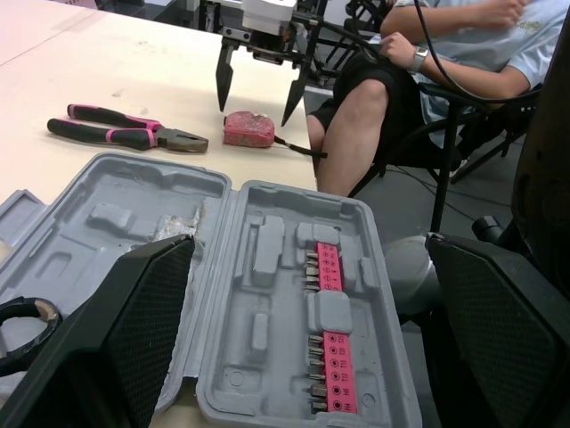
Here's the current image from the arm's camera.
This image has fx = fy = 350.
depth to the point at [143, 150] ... 13.9 inches
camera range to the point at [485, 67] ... 35.2 inches
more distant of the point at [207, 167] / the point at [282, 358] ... the point at [207, 167]
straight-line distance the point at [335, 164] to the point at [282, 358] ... 27.2 inches
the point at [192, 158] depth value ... 14.2 inches
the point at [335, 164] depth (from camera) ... 33.5 inches
